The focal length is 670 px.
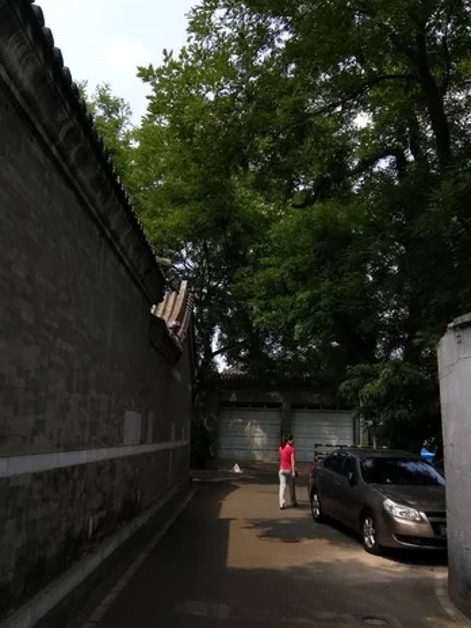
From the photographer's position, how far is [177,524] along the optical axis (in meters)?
12.4

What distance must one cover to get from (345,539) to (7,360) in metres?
8.35

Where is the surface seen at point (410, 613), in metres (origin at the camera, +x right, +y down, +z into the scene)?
(1.82, 3.11, 6.86)

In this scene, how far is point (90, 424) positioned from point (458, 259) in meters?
6.27

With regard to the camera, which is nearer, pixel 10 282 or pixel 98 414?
pixel 10 282

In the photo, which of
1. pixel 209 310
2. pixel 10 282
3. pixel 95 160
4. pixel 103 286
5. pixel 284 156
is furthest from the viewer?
pixel 209 310

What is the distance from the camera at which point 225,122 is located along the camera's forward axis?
12.2 meters

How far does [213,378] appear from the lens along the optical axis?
29.6 meters

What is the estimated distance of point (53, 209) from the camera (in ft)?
19.3

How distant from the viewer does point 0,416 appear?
4668mm

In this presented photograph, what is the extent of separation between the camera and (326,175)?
44.0 ft

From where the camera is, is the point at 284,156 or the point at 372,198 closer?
the point at 284,156

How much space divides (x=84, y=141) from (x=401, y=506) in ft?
21.9

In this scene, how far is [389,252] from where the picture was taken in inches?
452

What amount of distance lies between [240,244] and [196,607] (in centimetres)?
2084

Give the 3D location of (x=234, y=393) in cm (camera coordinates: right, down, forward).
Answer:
(-3, 388, 3256)

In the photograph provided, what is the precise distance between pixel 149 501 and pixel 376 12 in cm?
931

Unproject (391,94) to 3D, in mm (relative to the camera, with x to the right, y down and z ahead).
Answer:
(2961, -4165, 12716)

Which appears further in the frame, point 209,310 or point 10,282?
point 209,310

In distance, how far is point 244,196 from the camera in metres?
26.5

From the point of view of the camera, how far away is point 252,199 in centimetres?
2667

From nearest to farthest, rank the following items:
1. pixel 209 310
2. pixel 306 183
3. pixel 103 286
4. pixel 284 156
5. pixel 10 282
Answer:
pixel 10 282 → pixel 103 286 → pixel 284 156 → pixel 306 183 → pixel 209 310

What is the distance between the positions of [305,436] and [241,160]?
72.5 feet
